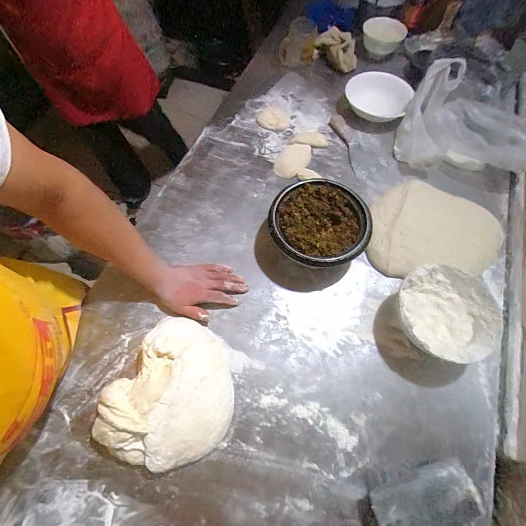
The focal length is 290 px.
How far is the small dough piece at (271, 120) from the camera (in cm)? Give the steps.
Opposite edges: (255, 119), (291, 119)
Real size ~ 9.9 cm
Apparent size = 291 - 255 = 36 px
Depth = focal length * real size / apparent size = 290 * 9.9 / 36 = 79.8 cm
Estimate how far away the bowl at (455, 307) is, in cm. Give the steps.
Opposite edges: (397, 314), (502, 314)
Real size ~ 18.9 cm
Apparent size = 502 - 397 = 105 px
Depth = focal length * real size / apparent size = 290 * 18.9 / 105 = 52.2 cm
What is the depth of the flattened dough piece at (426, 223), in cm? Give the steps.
Opposite edges: (370, 235), (504, 235)
Real size ~ 29.1 cm
Apparent size = 504 - 370 = 134 px
Depth = focal length * real size / apparent size = 290 * 29.1 / 134 = 63.0 cm
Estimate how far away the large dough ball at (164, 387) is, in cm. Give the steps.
Opposite edges: (219, 339), (122, 461)
Real size ~ 25.4 cm
Apparent size = sqrt((219 - 122)**2 + (461 - 339)**2) = 156 px
Depth = focal length * real size / apparent size = 290 * 25.4 / 156 = 47.2 cm
